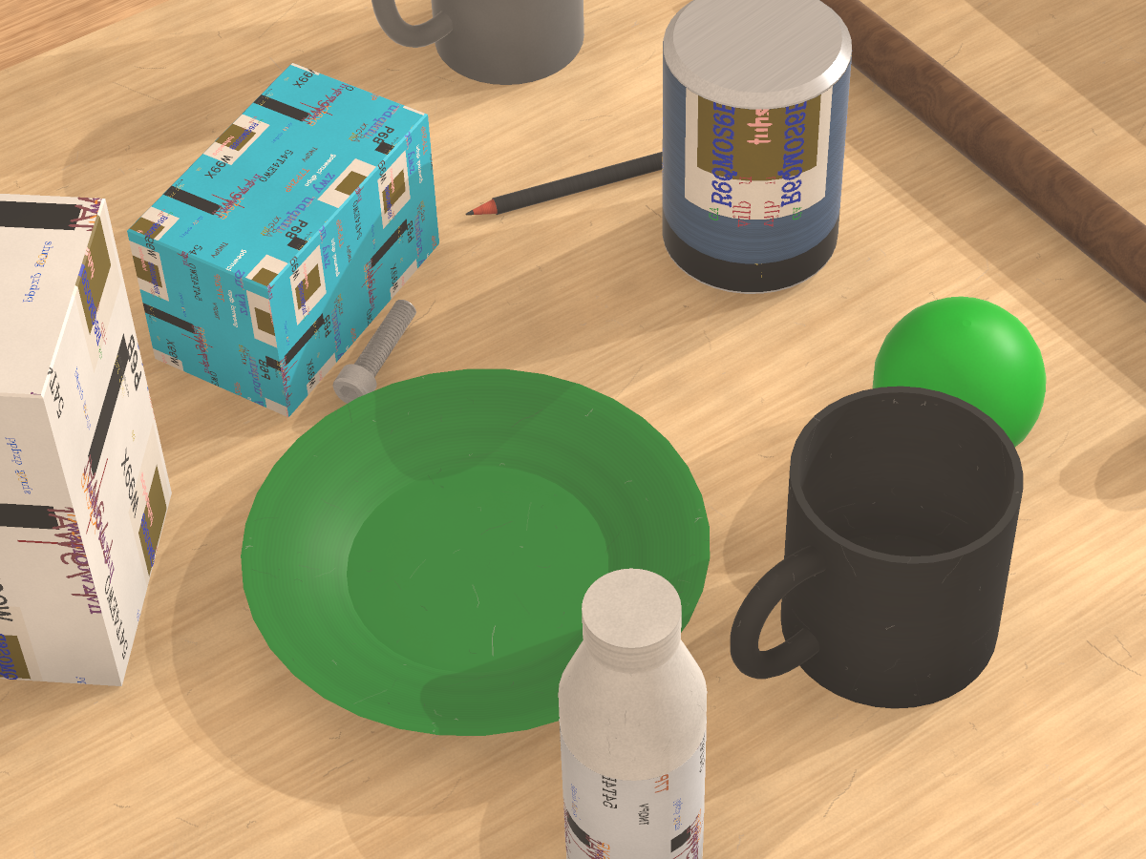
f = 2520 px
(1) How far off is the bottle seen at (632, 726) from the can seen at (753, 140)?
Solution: 293 mm
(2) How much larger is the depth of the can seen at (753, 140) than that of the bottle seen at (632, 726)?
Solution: Around 205 mm, I think.
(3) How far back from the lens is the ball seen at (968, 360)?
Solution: It's roughly 934 mm from the lens.
